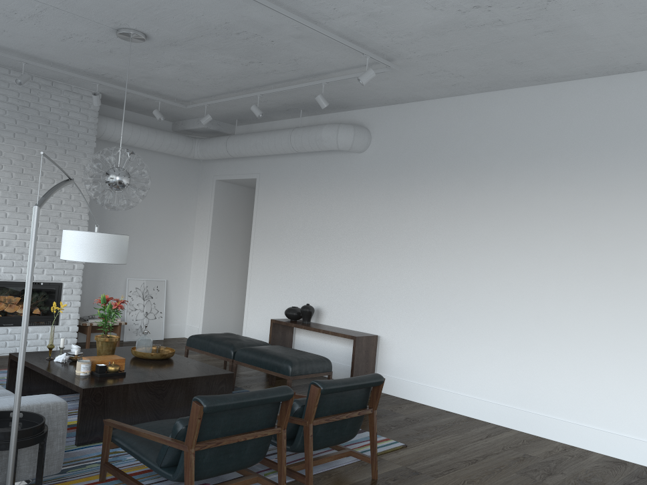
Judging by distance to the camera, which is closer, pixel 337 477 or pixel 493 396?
pixel 337 477

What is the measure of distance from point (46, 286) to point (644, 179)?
6.36 metres

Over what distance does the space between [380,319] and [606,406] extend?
245 centimetres

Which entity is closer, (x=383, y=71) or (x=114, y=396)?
(x=114, y=396)

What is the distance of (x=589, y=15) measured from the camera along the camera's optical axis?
4.02 meters

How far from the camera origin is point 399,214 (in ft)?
21.6

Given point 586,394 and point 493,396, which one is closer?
point 586,394

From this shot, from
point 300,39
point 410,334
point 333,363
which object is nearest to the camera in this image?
point 300,39

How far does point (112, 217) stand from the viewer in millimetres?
8168

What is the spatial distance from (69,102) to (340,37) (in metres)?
3.97

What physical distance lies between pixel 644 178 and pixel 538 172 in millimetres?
904

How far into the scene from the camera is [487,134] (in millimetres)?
5919

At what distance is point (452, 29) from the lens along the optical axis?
446 cm

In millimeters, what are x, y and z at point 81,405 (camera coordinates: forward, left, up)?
(3998, 1641, -1107)

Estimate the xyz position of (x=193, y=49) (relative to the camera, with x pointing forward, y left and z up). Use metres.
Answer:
(5.41, 1.19, 1.77)

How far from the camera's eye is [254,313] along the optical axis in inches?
318

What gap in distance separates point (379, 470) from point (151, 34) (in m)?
4.00

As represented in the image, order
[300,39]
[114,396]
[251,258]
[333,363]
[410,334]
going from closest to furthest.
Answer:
1. [114,396]
2. [300,39]
3. [410,334]
4. [333,363]
5. [251,258]

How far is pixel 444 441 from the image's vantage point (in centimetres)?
493

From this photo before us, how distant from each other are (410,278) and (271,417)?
3.37m

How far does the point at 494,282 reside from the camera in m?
5.75

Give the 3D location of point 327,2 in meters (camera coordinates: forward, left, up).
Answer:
(4.17, -0.03, 1.69)

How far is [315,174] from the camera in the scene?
7501 mm
